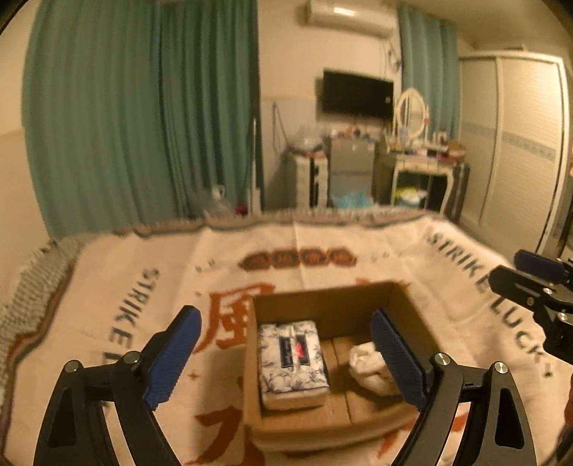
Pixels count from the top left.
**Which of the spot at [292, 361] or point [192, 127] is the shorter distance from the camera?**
The spot at [292, 361].

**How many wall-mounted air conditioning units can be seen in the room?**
There is one air conditioning unit.

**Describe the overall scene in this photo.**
A bed with a patterned cream cover fills the foreground, with an open brown box holding a couple of items on it. Black gripper fingers with blue pads reach in from the sides. Behind the bed are green curtains, a dark screen on the wall, a dressing table and a pale wardrobe.

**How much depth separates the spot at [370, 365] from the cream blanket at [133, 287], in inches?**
Approximately 6 in.

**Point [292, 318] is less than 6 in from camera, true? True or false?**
False

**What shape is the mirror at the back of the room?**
The mirror is oval.

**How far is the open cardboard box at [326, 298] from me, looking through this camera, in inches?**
Its depth is about 13 in.

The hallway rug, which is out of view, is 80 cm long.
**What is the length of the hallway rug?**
80 cm

